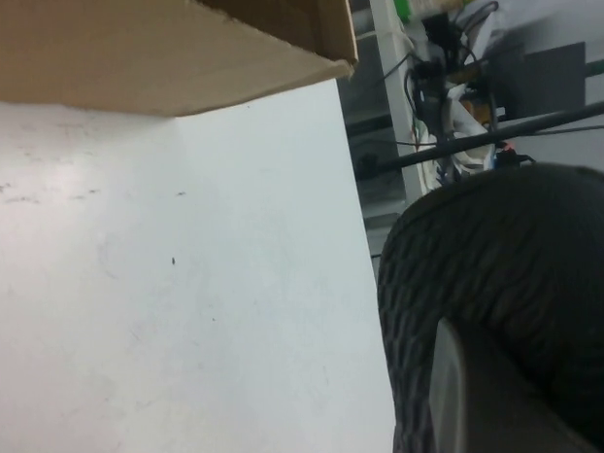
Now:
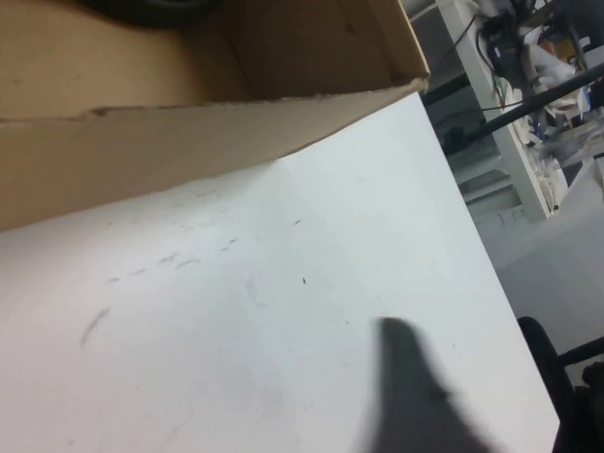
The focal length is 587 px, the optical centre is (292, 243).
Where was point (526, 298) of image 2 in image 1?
hidden
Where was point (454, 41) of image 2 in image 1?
[385, 73]
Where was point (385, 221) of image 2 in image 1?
[281, 222]
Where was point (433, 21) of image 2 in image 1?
[369, 50]
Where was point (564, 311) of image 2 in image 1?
hidden
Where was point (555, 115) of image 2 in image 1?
[462, 171]
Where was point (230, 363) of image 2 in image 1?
[50, 335]
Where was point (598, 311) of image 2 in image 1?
hidden
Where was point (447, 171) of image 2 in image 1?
[353, 192]
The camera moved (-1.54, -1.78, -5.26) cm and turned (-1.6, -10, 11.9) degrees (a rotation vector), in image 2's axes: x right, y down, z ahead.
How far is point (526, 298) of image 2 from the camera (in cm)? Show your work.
Match in image 1: hidden, so can't triangulate
Depth ≈ 217.0 cm
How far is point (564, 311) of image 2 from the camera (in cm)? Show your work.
Match in image 1: hidden, so can't triangulate
Depth ≈ 210.9 cm
